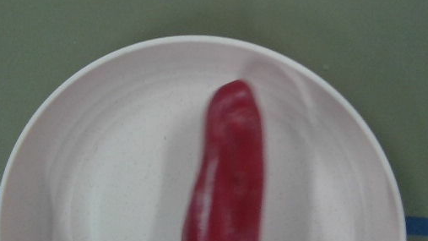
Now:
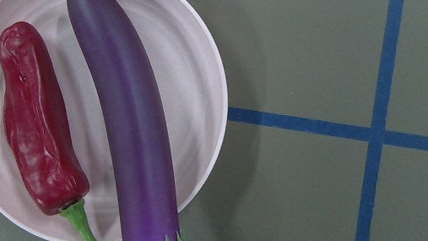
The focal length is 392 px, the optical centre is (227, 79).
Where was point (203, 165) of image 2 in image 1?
out of view
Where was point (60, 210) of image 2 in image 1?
out of view
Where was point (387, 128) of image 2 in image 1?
out of view
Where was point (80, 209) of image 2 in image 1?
out of view
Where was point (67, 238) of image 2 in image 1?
out of view
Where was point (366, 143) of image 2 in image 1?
out of view
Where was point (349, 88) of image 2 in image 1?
out of view
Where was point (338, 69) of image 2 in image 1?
out of view
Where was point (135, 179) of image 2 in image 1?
out of view
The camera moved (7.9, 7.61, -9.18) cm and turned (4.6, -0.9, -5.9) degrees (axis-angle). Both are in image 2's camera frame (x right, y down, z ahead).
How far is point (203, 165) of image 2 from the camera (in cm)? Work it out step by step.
In image 1: out of view, so can't triangulate
Depth ~ 27.1 cm
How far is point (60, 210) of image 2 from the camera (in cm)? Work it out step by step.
In image 1: out of view, so can't triangulate
Depth ~ 26.4 cm
